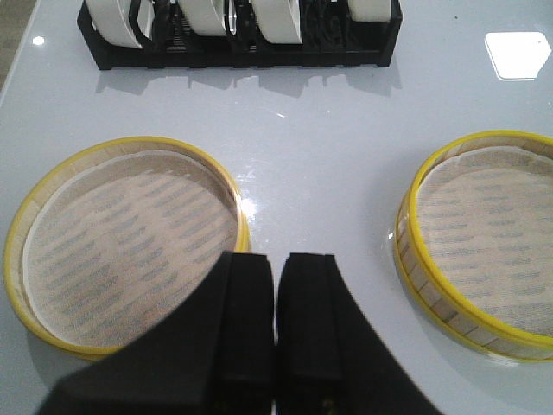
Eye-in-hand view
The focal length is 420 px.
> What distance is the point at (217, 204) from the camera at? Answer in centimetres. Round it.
44 cm, roughly.
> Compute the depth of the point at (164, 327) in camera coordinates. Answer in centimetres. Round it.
Maybe 8 cm.
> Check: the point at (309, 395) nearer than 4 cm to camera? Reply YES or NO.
NO
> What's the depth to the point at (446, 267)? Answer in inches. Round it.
It's roughly 16 in from the lens.
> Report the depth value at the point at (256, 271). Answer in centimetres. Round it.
About 11 cm.
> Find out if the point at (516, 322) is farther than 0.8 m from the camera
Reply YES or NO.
NO
